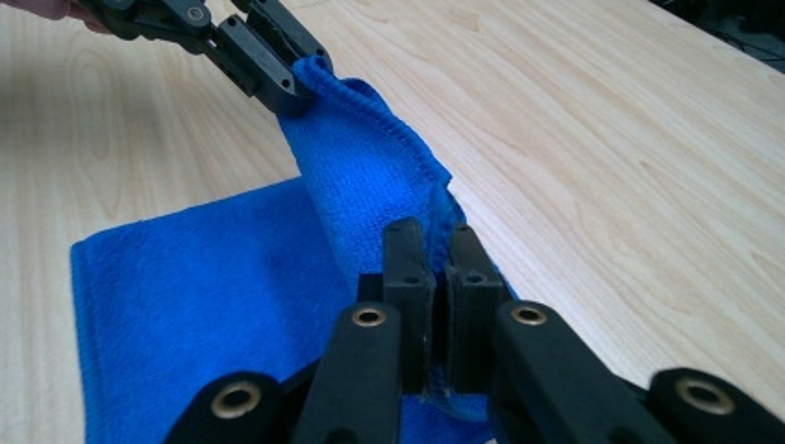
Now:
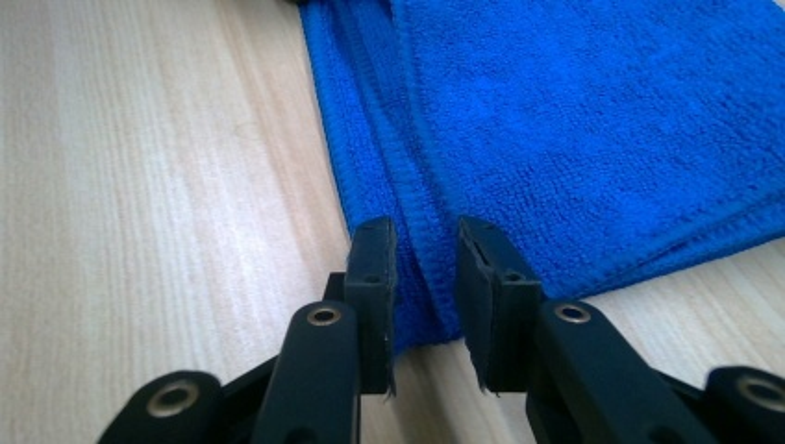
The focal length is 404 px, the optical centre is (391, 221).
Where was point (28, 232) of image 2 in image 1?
out of view
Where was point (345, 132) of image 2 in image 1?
[106, 421]
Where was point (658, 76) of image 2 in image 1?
hidden
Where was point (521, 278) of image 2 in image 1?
on the gripper
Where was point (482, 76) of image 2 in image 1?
[238, 347]
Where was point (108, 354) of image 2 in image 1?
out of view
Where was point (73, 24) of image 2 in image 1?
out of view
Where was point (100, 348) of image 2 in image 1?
out of view
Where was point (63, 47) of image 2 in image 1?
out of view
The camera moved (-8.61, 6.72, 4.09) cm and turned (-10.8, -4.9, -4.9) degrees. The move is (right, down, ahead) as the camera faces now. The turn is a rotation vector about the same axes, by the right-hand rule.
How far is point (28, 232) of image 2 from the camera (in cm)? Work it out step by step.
Same point in image 1: out of view, so can't triangulate
Estimated depth ≈ 11.9 cm
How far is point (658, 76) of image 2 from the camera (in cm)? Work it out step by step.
Same point in image 1: hidden, so can't triangulate
Estimated depth ≈ 13.5 cm
